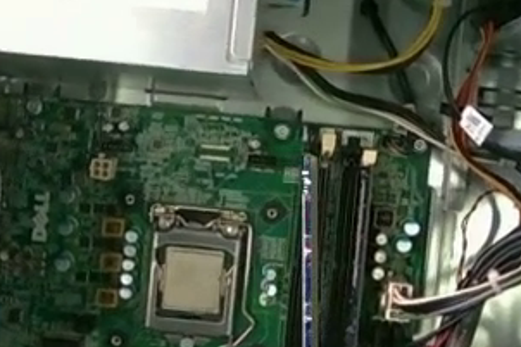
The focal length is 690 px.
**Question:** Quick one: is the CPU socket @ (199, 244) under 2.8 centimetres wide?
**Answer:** no

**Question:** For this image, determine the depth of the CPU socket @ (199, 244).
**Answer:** about 35 centimetres

